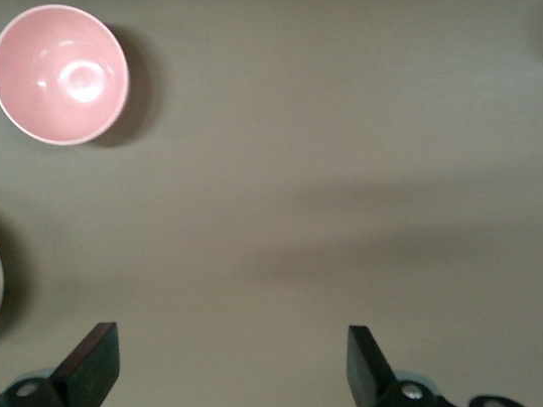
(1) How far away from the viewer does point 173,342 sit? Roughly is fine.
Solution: around 48 cm
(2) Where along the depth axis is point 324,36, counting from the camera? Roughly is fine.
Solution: around 43 cm
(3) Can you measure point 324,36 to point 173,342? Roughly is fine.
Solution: around 40 cm
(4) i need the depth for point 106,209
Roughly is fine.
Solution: around 46 cm
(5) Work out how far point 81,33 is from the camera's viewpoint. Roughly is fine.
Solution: around 40 cm
